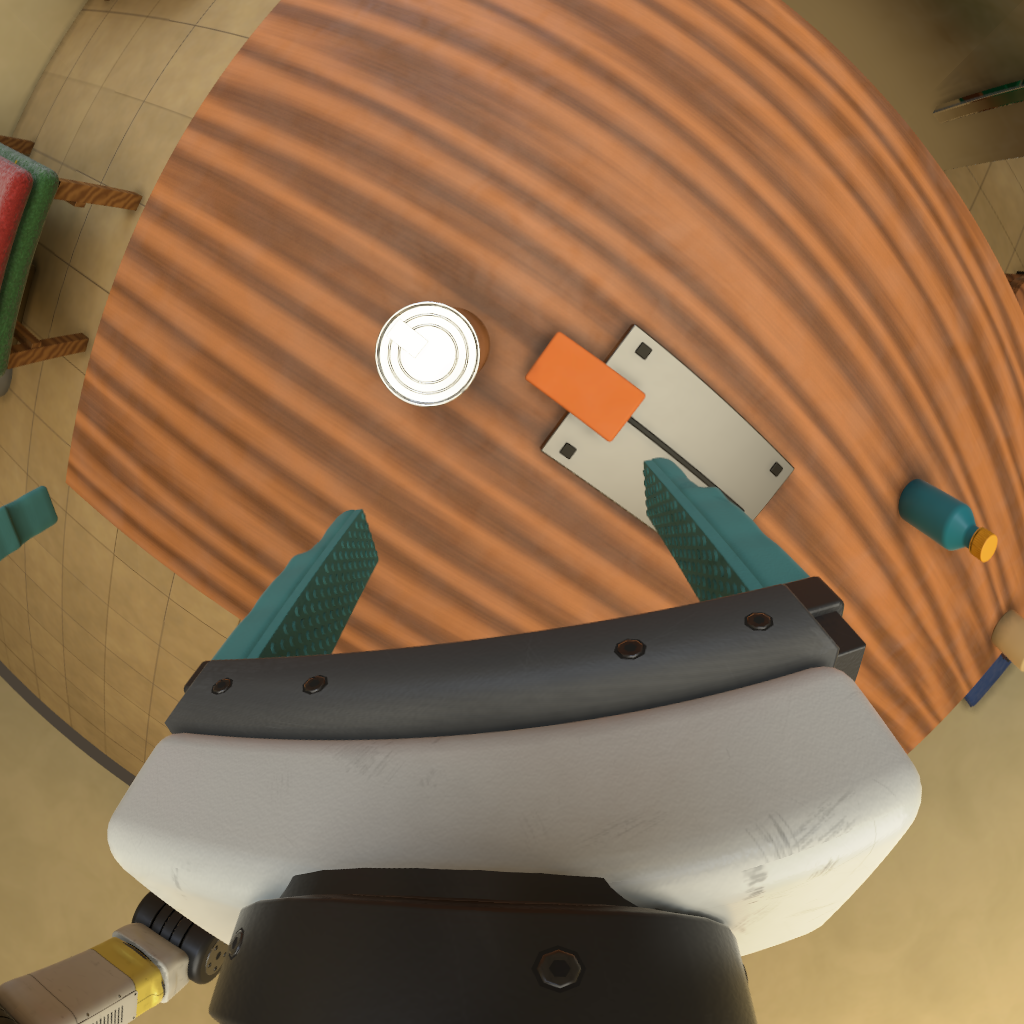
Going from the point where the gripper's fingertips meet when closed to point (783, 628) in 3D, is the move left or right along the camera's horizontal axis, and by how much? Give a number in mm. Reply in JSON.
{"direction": "right", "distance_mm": 43}

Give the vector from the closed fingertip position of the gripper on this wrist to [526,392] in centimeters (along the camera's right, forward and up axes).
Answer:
(1.5, 22.5, 10.5)

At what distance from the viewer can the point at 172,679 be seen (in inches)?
63.33

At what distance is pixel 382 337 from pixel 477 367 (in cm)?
6.5

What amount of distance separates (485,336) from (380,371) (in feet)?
0.35

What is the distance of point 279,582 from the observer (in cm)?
13.3

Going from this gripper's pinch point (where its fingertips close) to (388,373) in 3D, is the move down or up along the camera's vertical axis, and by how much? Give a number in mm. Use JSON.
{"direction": "up", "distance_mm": 89}

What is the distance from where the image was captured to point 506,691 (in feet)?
0.21

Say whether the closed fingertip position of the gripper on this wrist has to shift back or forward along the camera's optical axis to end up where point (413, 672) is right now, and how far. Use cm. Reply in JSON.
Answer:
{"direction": "back", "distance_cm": 11.5}

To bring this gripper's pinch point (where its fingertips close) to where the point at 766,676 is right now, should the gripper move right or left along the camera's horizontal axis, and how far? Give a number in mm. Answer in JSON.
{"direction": "right", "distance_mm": 37}

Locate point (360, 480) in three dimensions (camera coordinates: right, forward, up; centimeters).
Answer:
(-14.5, 44.2, 3.0)

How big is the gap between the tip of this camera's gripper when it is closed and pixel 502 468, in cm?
25.5

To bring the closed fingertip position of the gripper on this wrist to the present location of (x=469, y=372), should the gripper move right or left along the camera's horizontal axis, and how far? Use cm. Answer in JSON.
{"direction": "left", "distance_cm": 2.4}

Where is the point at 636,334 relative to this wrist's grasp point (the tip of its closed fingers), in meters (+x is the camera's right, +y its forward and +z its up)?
(0.108, 0.191, 0.151)

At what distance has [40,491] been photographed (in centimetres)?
18.4

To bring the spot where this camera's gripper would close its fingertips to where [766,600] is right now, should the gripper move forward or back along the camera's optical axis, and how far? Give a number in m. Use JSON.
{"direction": "back", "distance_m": 0.117}

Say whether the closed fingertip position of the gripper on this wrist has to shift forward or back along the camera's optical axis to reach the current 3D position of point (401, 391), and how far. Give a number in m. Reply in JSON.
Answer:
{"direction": "forward", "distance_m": 0.111}

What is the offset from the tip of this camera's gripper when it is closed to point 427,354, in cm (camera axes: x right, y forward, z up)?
(-5.1, 10.2, 10.0)

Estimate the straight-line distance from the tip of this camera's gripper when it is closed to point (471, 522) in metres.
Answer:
0.28

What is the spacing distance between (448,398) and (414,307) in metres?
0.06
